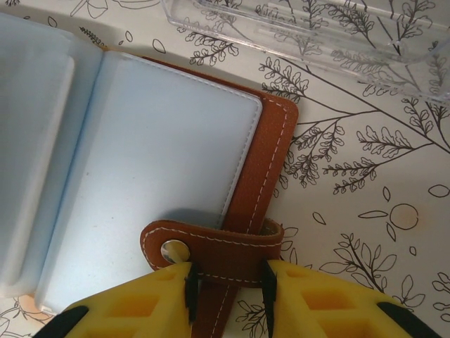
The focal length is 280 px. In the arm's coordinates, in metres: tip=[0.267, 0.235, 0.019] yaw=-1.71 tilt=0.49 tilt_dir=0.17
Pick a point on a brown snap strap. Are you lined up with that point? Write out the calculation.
Brown snap strap: pixel (211, 246)
Where the gripper would land: (230, 273)
Offset right in the image ≈ -0.004 m
Offset up in the image ≈ 0.010 m
Image right, in the arm's axes = (cos(yaw), sin(yaw)) = (cos(-1.71), sin(-1.71)) = (-0.139, -0.990)
Image up, in the arm's axes = (-sin(yaw), cos(yaw)) = (0.990, -0.139)
Move = offset right × image right + offset up × image up = -0.004 × (-0.139, -0.990) + 0.010 × (0.990, -0.139) = (0.010, 0.003) m
Goal = tip + move = (0.267, 0.235) + (0.010, 0.003) = (0.277, 0.238) m
Distance to move = √(0.010² + 0.003²) = 0.010 m
Lined up (within 0.02 m)? 0.010 < 0.02, so yes
